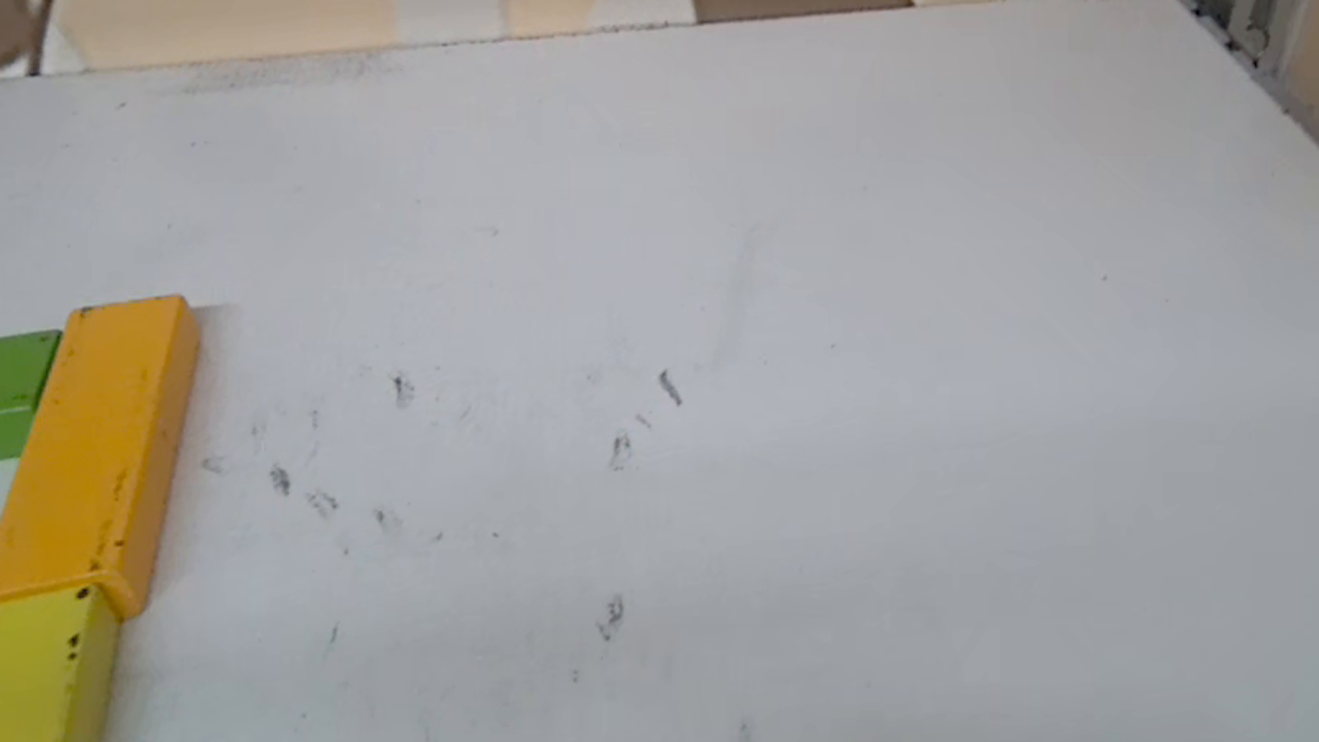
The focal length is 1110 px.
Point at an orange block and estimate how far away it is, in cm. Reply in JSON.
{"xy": [76, 534], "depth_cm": 24.1}
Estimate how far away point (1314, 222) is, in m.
0.35
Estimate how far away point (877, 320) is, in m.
0.32
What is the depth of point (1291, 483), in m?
0.27
